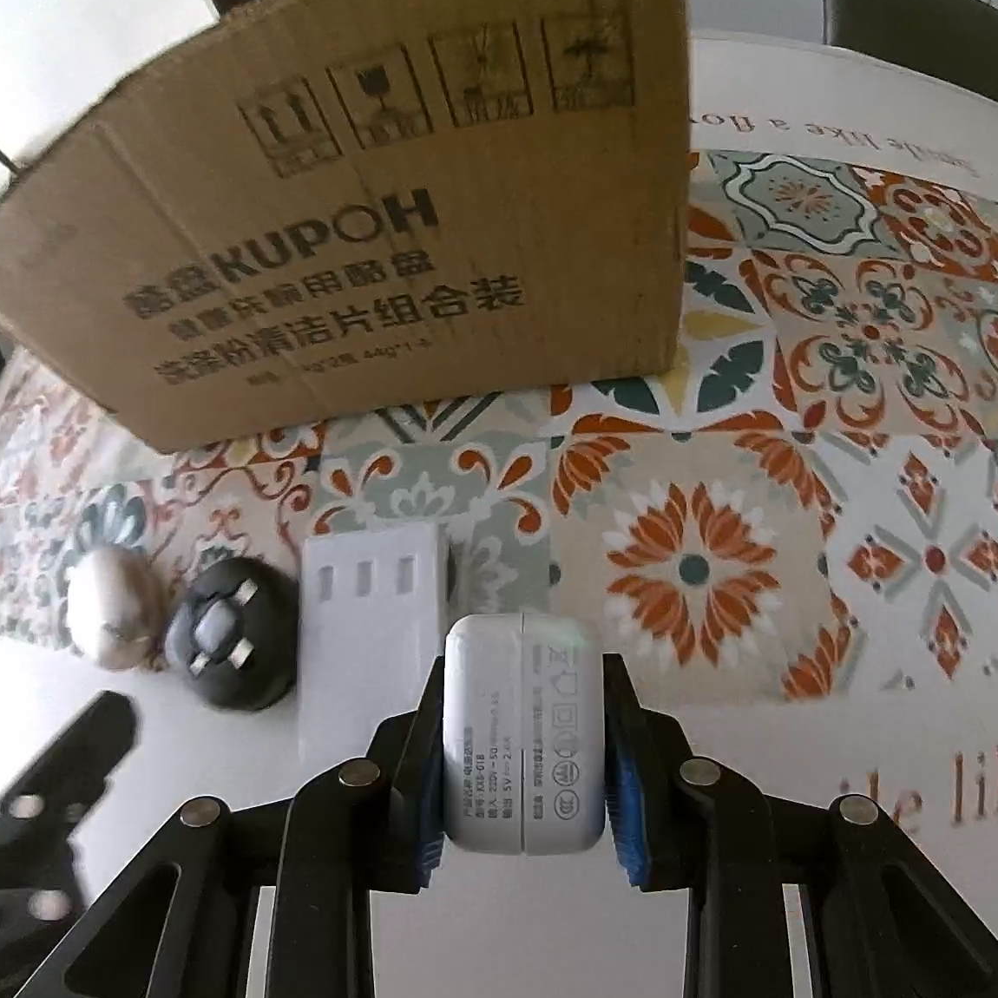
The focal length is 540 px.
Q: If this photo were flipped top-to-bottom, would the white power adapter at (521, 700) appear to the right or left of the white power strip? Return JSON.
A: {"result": "right"}
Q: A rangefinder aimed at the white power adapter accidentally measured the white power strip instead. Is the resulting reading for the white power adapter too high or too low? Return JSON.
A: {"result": "too high"}
